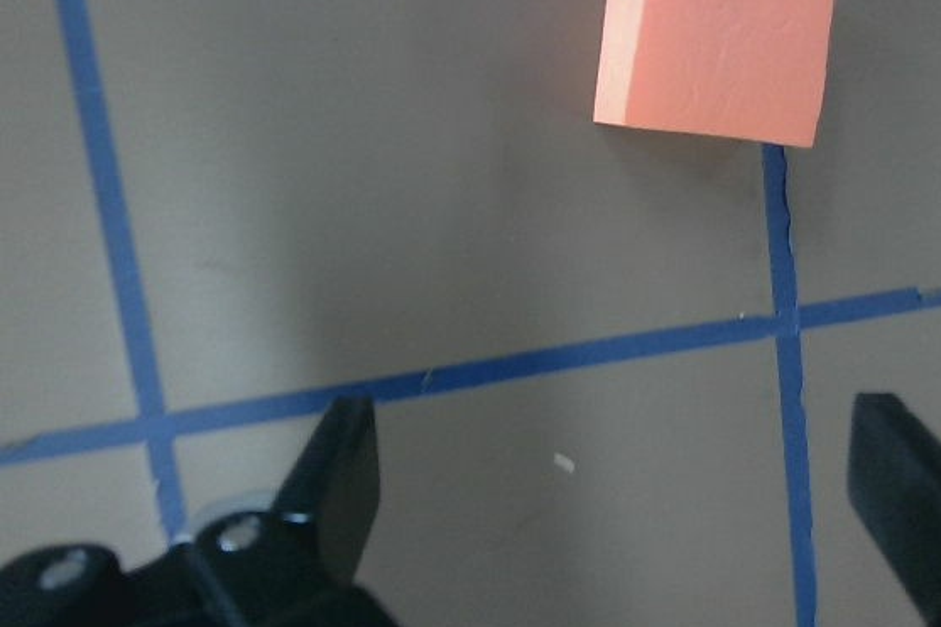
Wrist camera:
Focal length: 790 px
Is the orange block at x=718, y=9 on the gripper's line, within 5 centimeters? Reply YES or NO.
NO

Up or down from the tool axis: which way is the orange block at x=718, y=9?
up

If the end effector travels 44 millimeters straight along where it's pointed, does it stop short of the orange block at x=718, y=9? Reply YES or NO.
YES

